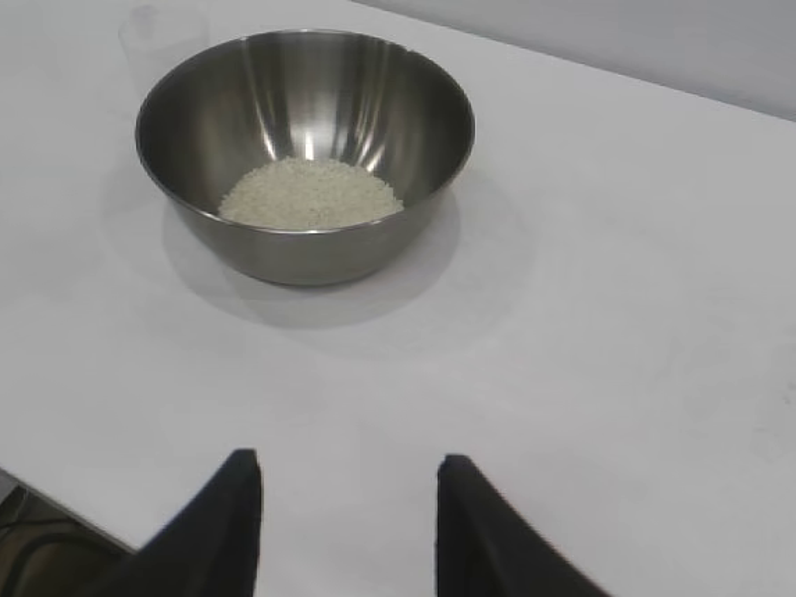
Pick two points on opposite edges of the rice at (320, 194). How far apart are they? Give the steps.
True span: about 9.8 cm
Opposite edges: (227, 194), (393, 194)
Span in the image = 393 - 227 = 166 px
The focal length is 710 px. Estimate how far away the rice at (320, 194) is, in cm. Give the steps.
Depth = focal length * true span / span in the image = 710 * 9.8 / 166 = 41.9 cm
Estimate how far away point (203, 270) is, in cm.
39.3
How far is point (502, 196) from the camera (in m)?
0.441
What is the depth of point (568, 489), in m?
0.316
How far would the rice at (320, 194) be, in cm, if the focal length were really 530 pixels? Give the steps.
Depth = focal length * true span / span in the image = 530 * 9.8 / 166 = 31.3 cm
